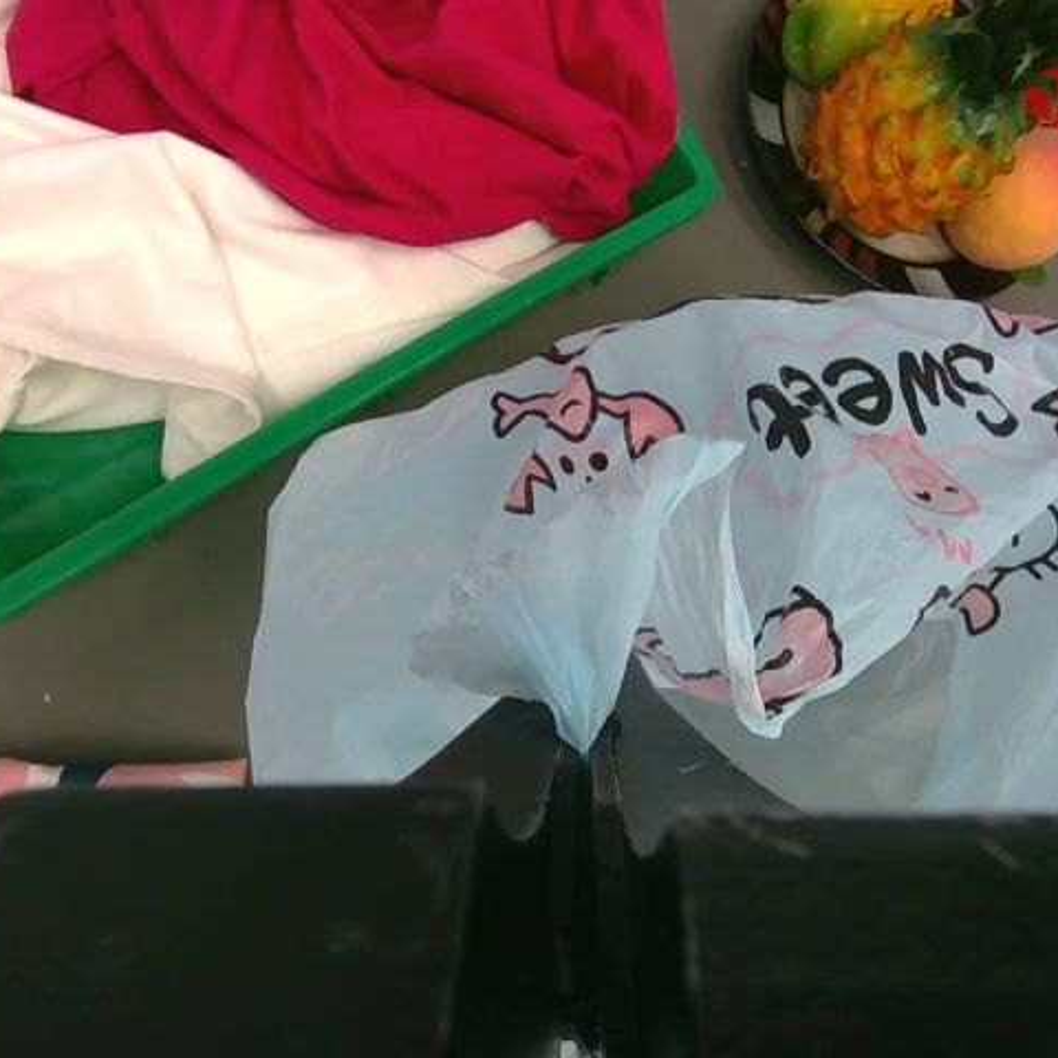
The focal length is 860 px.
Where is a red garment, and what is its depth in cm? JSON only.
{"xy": [422, 122], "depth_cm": 37.2}
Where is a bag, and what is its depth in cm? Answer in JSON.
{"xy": [931, 552], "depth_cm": 20.0}
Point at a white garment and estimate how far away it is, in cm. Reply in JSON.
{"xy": [73, 276], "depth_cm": 33.8}
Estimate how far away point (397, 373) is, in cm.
34.8
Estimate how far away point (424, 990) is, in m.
0.031
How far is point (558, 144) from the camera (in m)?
0.383
